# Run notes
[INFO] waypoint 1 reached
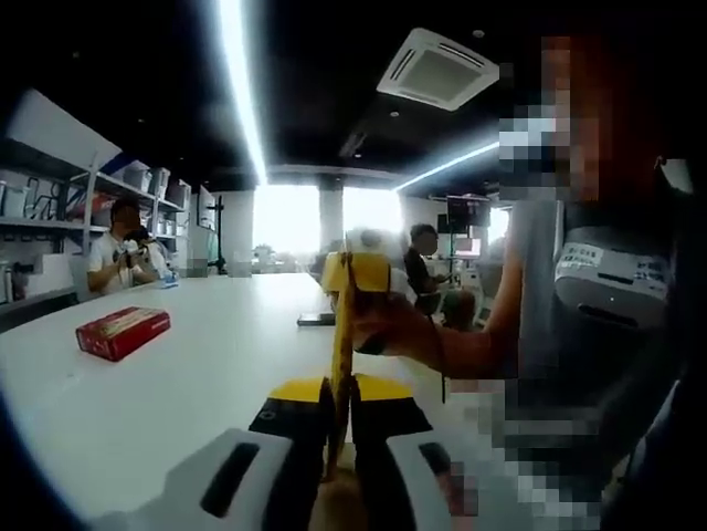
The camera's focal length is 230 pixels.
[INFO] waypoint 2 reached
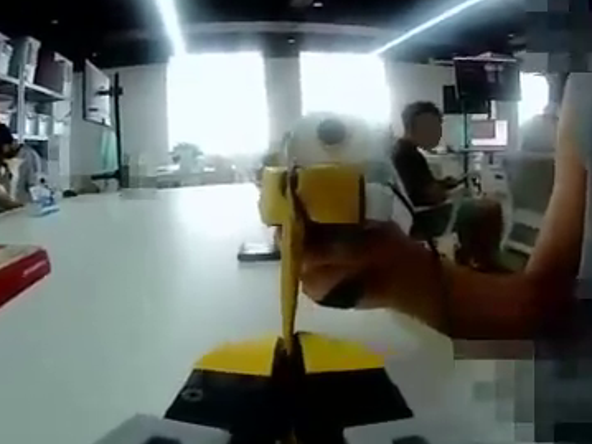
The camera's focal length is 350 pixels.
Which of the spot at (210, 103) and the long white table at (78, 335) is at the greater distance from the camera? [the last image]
The spot at (210, 103).
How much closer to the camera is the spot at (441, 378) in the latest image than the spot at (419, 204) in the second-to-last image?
521 centimeters.
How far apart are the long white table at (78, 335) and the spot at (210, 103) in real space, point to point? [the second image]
500 centimeters.
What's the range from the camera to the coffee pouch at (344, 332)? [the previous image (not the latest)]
11 centimeters.
